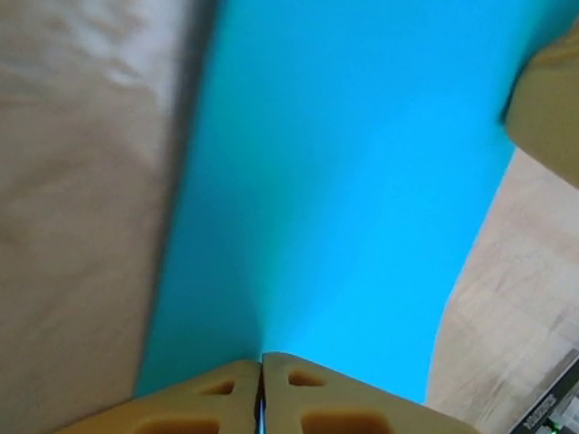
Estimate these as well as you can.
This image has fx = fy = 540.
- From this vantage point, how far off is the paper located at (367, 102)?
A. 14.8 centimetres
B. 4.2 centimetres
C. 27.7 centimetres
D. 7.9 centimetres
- D. 7.9 centimetres
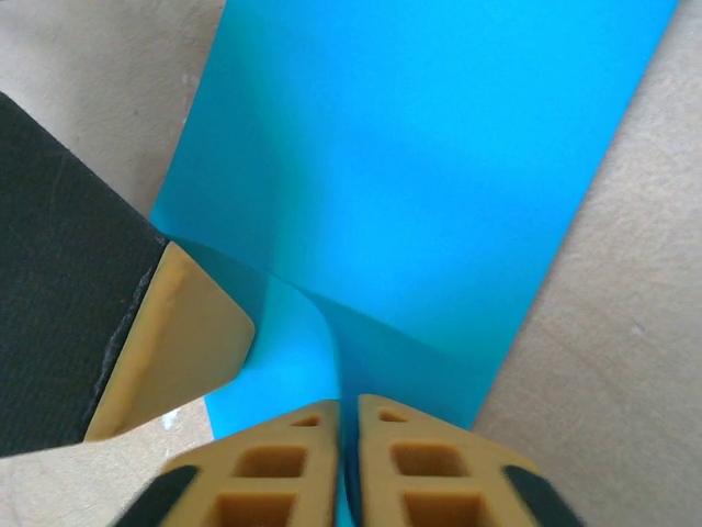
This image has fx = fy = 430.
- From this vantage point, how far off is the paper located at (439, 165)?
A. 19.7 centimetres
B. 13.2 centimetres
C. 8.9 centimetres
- C. 8.9 centimetres
